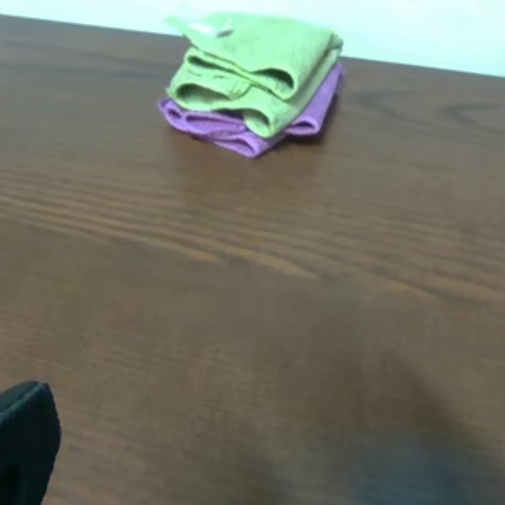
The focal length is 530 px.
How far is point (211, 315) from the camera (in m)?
0.30
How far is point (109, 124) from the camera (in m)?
0.46
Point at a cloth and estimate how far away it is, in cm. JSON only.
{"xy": [255, 67], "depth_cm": 40.5}
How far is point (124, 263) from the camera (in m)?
0.33
